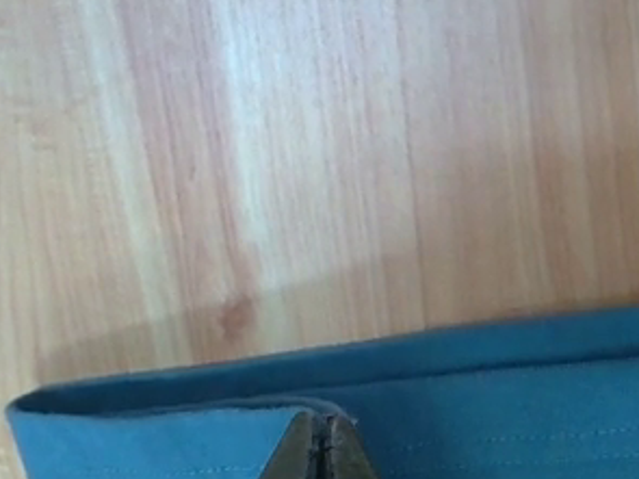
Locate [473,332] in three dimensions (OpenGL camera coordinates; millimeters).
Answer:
(32, -19, -173)

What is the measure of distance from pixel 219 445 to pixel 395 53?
0.09 m

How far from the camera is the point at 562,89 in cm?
15.8

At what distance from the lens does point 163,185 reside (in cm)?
18.4

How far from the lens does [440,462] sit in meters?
0.18

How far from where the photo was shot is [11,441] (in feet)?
0.70

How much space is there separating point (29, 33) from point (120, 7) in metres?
0.02

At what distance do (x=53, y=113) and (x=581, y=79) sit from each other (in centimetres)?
11.0

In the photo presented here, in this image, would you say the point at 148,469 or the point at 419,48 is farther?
the point at 148,469

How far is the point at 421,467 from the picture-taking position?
0.18m

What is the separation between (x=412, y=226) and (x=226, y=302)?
0.04 m

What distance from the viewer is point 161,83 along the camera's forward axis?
0.586 feet

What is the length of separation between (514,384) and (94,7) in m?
0.12

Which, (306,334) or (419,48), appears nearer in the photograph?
(419,48)

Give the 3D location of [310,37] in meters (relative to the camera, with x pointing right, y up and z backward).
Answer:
(-0.002, 0.038, -0.168)

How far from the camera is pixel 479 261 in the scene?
17.0 cm

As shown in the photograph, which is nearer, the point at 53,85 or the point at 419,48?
the point at 419,48

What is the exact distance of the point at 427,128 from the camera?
0.17 m

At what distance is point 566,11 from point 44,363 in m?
0.14

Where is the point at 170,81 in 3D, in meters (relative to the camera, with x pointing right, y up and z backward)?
(-0.031, 0.032, -0.178)

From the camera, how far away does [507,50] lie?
159 millimetres
